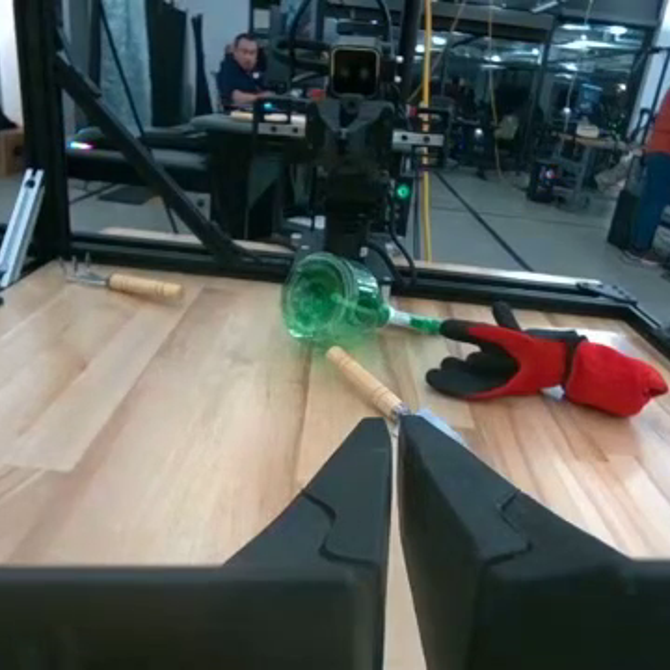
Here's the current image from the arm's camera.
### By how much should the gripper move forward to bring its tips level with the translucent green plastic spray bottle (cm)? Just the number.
42.9

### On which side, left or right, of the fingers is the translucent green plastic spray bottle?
left

